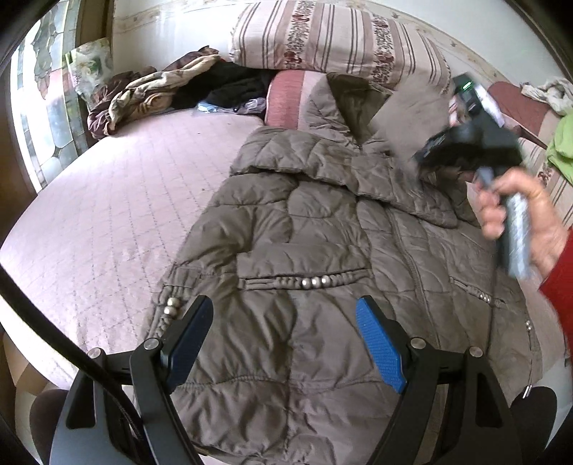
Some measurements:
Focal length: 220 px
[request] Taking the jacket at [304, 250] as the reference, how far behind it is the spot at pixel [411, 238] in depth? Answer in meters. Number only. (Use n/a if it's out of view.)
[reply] 0.051
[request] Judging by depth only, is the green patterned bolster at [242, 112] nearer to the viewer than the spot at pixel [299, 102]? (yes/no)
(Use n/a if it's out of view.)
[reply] n/a
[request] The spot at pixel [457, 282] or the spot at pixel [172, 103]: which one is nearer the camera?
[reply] spot at pixel [457, 282]
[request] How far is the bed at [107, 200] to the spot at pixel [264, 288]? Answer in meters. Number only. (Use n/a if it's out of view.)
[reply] 0.330
